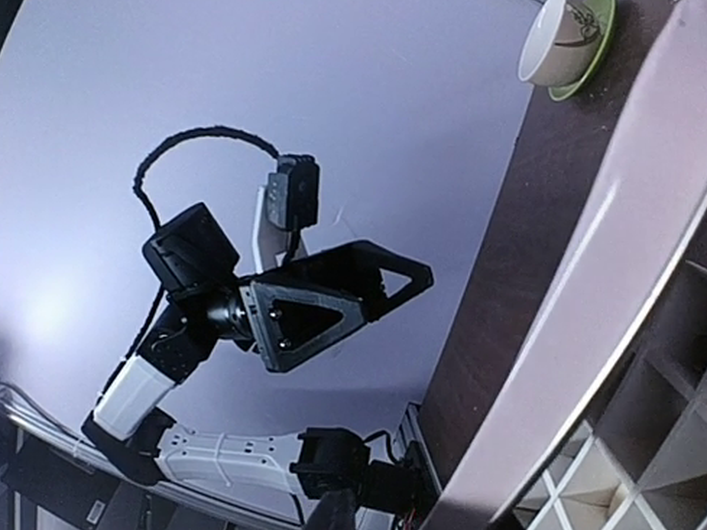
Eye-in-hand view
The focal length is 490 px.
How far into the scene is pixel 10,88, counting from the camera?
Approx. 72.1 cm.
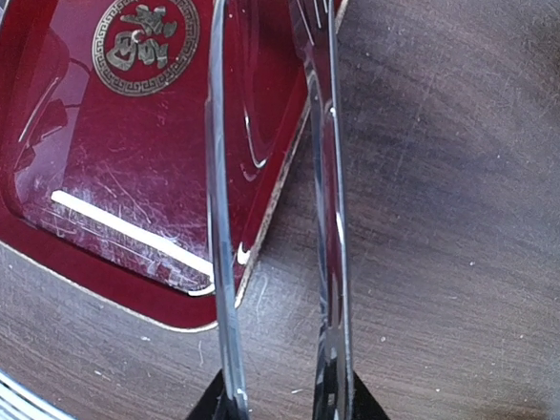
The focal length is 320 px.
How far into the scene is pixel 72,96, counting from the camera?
Approx. 13.0 cm.
